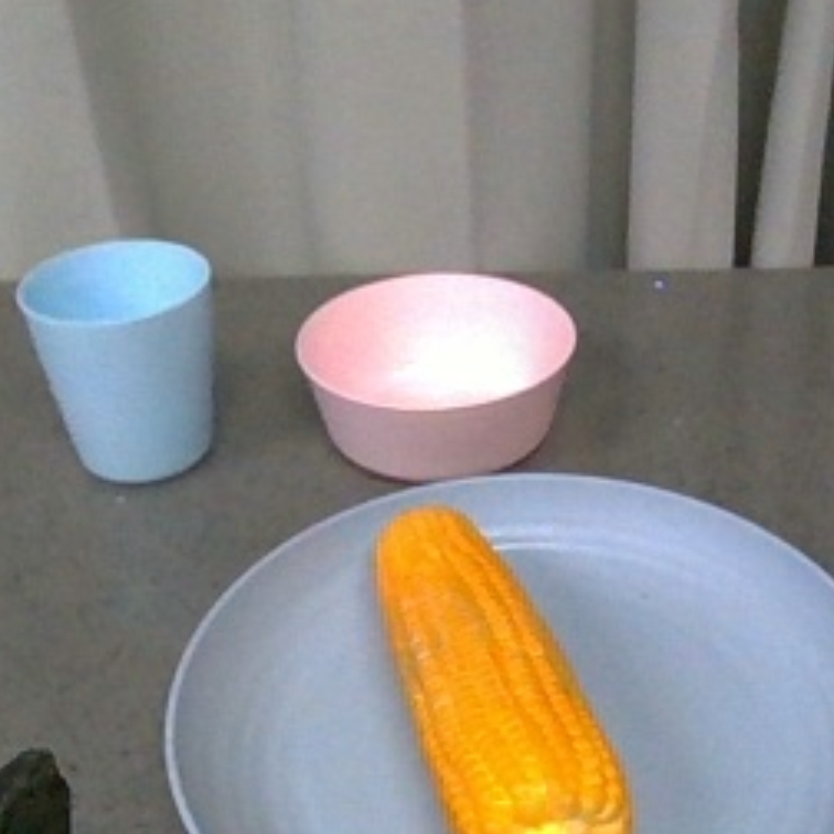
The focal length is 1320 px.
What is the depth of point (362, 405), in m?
0.53
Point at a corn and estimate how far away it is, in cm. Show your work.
Location: (524, 769)
Opposite edges: (418, 731), (571, 676)
Size in the image = √((571 - 418)² + (731 - 676)²) = 163 px
Real size ≈ 4.7 cm
Distance from the camera = focal length × real size / size in the image = 1320 × 4.7 / 163 = 38.1 cm
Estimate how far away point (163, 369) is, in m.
0.52
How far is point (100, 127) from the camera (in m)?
0.67
